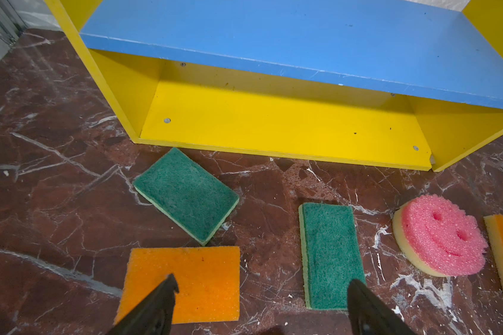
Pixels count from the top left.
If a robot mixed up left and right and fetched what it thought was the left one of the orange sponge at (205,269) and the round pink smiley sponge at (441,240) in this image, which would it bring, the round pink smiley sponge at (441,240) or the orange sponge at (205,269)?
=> the round pink smiley sponge
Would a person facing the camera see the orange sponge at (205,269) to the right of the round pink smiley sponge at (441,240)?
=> yes
